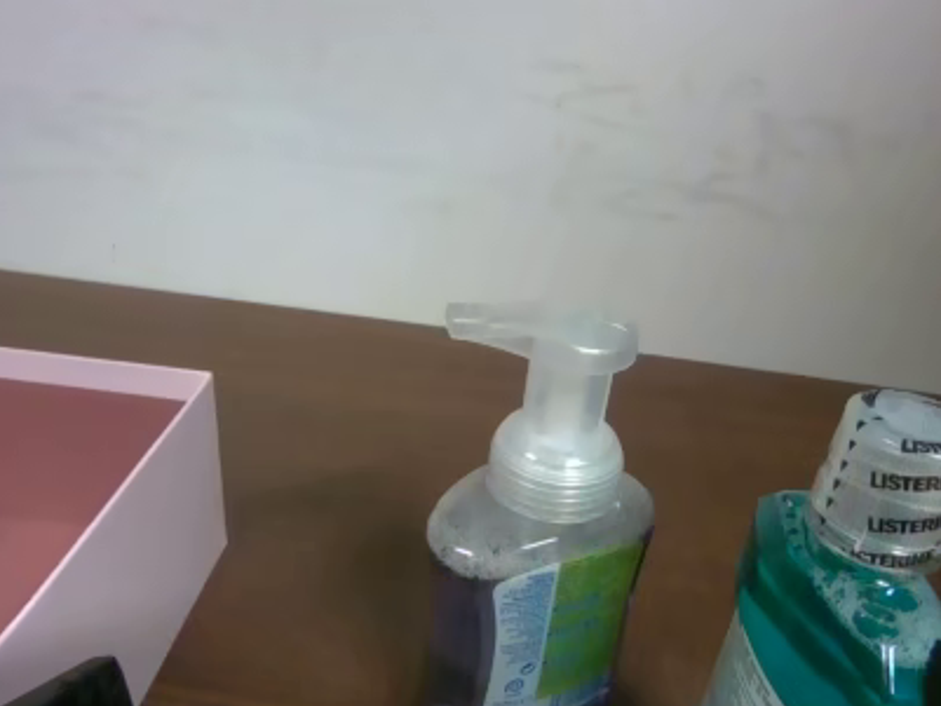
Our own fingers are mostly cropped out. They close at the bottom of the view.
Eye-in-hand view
**Question:** Distance between end-effector fingertips and the bottle at column 538, row 526? No need to be exact.
**Answer:** about 14 centimetres

